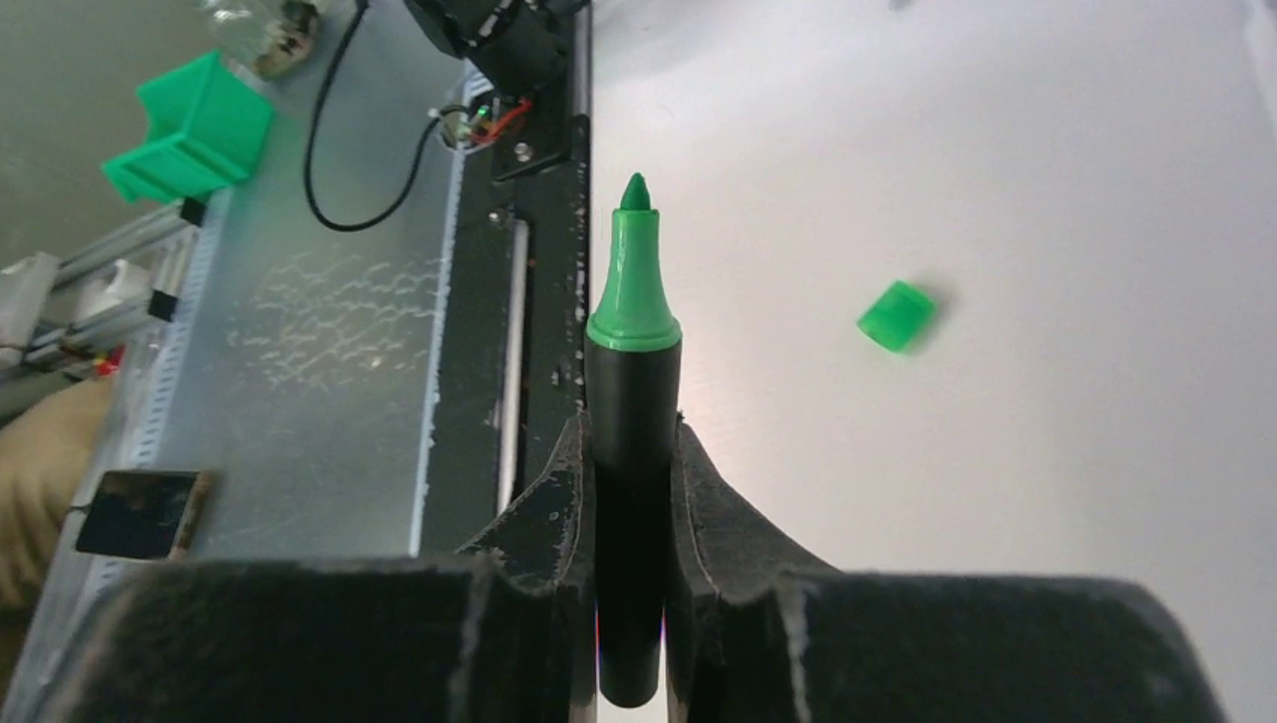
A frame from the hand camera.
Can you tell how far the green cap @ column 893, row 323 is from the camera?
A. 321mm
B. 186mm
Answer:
A
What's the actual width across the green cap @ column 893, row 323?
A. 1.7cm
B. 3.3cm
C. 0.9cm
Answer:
B
